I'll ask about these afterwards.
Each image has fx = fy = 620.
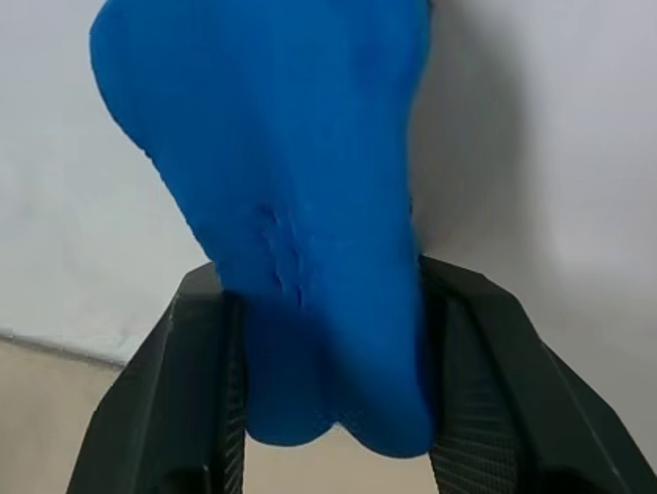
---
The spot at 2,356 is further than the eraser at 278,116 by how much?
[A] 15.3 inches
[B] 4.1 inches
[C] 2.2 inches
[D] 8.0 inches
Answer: B
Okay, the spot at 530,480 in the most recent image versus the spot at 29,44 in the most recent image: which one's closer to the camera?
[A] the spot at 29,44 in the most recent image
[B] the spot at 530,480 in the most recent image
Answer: B
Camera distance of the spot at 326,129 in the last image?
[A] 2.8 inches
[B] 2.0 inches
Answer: A
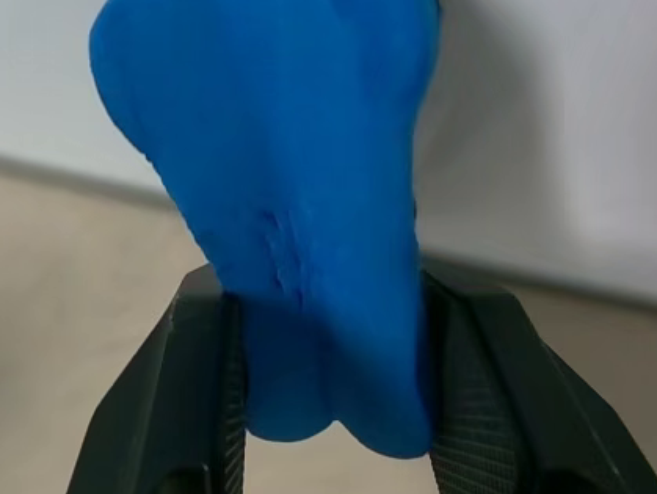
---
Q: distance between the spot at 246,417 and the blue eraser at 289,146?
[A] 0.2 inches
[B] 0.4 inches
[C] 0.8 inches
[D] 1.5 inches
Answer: D
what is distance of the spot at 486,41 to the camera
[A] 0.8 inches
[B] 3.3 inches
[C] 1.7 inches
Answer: B
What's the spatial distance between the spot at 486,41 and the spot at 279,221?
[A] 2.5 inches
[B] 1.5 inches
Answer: B
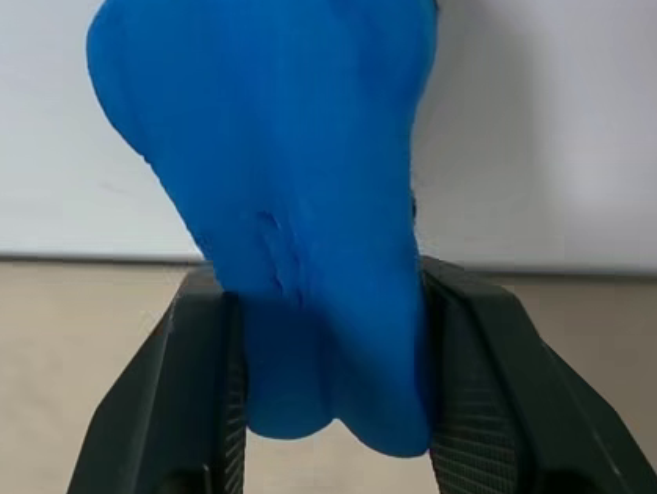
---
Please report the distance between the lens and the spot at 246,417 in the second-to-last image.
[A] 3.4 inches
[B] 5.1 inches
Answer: A
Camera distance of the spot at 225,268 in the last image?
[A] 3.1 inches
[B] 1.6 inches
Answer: A
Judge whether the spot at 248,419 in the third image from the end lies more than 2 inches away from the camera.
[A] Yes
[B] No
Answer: A
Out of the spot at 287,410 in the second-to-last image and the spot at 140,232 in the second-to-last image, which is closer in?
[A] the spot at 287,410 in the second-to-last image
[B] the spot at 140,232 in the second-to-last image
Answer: A
